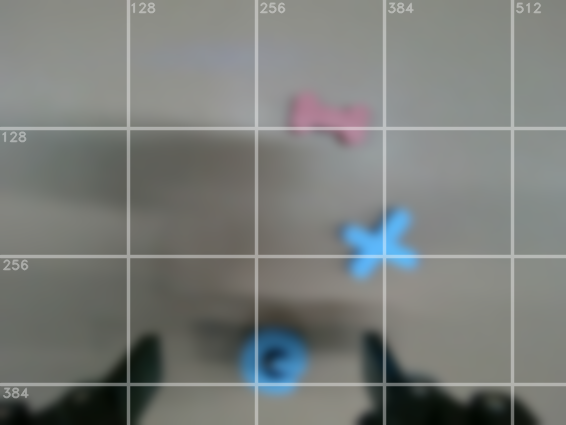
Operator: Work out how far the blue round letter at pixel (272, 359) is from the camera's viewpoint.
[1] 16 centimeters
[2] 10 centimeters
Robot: 1
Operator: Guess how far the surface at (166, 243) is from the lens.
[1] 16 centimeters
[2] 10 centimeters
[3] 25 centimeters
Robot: 1
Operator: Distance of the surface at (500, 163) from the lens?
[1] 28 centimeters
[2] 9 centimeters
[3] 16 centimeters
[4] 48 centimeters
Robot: 3
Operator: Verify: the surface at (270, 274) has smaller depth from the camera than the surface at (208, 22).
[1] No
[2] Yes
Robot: 1
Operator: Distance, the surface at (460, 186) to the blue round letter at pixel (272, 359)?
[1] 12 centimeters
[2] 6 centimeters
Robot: 1
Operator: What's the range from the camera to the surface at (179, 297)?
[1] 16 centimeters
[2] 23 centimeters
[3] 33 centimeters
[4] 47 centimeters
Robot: 1
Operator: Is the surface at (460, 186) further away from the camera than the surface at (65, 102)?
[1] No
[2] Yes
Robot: 2
